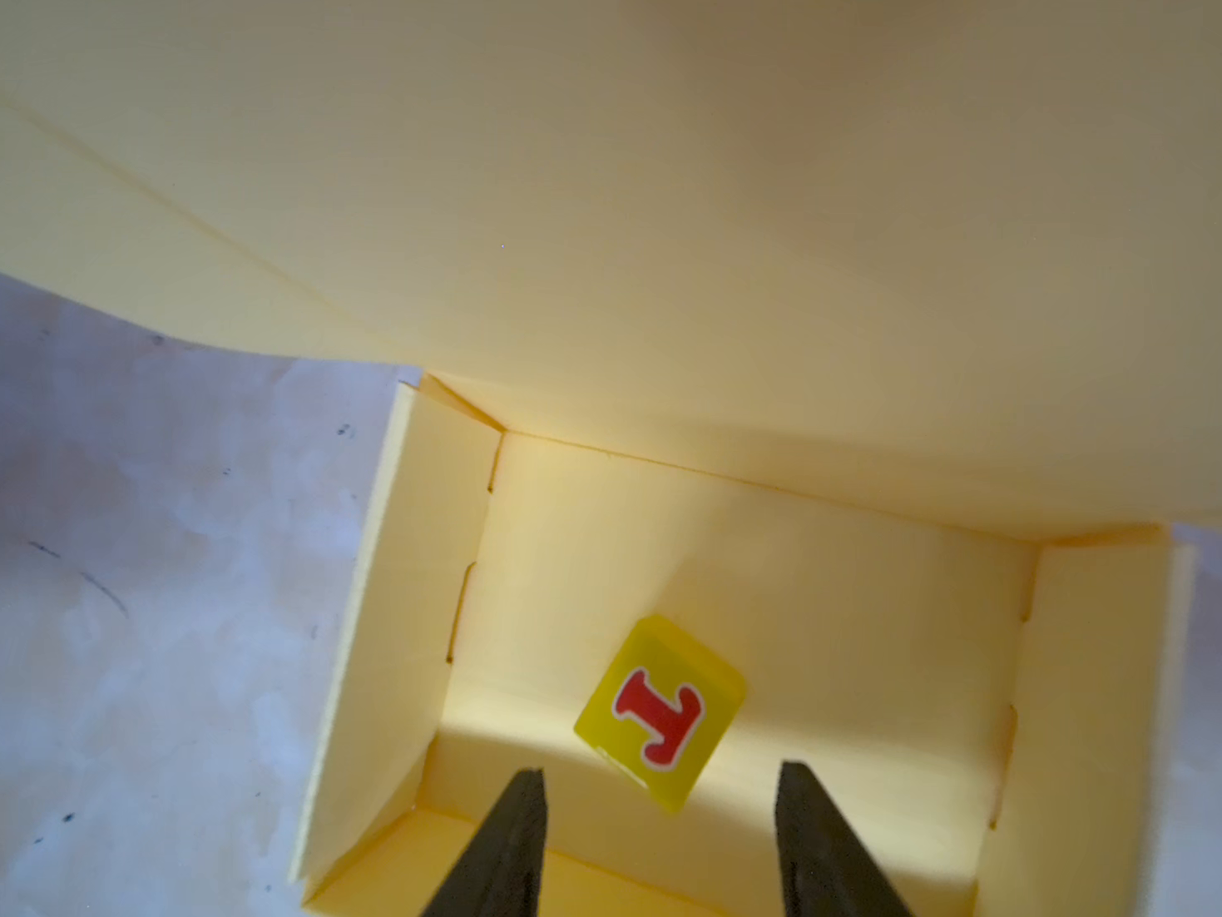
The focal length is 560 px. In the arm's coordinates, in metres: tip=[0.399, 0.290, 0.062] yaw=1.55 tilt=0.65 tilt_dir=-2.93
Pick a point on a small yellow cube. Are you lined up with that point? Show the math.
Small yellow cube: pixel (661, 714)
Spot straight below the gripper: (671, 754)
Gap right in the picture ≈ -0.002 m
Gap up in the picture ≈ 0.008 m
Picture right, in the arm's axes = (cos(yaw), sin(yaw)) = (cos(1.55), sin(1.55)) = (0.021, 1.000)
Picture up, in the arm's axes = (-sin(yaw), cos(yaw)) = (-1.000, 0.021)
Move = gap right × picture right + gap up × picture up = -0.002 × (0.021, 1.000) + 0.008 × (-1.000, 0.021) = (-0.008, -0.002) m
New position = tip + move = (0.399, 0.290) + (-0.008, -0.002) = (0.391, 0.288) m
Distance to move = √((-0.008)² + (-0.002)²) = 0.008 m
Lined up (within 0.02 m)? 0.008 < 0.02, so yes
